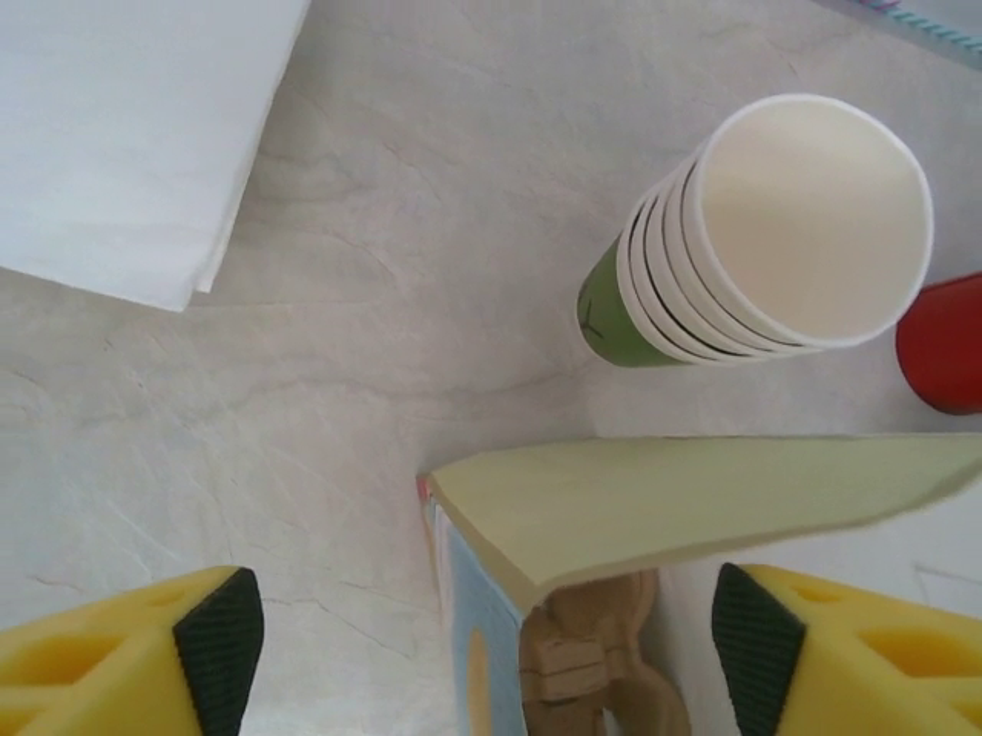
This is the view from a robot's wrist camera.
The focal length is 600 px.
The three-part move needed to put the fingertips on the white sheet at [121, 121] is 16.6 centimetres left, 5.5 centimetres up and 22.8 centimetres forward.
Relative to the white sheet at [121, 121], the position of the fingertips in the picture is lower.
